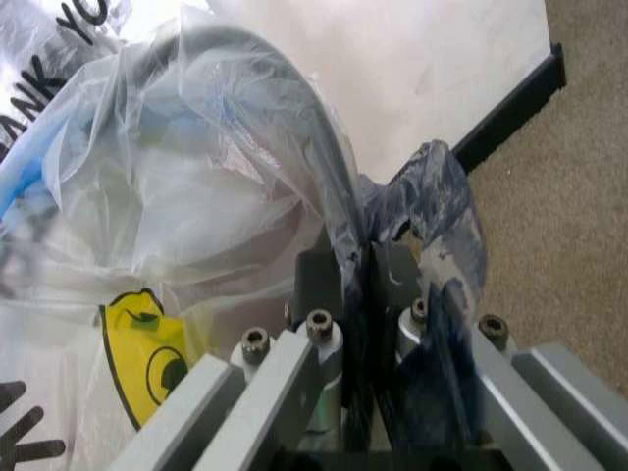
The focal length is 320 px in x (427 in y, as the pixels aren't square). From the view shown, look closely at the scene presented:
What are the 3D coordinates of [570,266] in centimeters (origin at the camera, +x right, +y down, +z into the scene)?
(30.9, 2.6, 37.3)

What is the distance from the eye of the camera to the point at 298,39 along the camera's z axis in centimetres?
37.6

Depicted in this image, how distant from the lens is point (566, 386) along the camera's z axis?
0.066 metres

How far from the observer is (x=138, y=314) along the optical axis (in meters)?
0.162

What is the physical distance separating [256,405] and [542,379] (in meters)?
0.065

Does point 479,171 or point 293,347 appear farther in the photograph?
point 479,171

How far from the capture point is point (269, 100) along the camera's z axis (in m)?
0.125

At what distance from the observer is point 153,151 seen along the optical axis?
0.159 meters

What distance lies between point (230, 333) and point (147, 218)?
6.2 centimetres

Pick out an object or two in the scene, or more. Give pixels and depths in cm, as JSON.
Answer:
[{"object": "bag", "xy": [178, 197], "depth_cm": 16.1}]

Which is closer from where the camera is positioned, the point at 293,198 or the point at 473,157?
the point at 293,198

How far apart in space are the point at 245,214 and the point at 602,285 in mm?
407

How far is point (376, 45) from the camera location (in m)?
0.400

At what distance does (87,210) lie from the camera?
168mm

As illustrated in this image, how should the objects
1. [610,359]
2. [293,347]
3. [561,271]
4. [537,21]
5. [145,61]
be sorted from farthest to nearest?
[537,21] → [561,271] → [610,359] → [145,61] → [293,347]

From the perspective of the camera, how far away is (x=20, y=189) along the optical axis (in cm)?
16.8

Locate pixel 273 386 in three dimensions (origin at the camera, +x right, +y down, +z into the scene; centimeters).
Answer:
(-0.8, 2.3, 6.6)

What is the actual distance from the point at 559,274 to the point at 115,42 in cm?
52.2
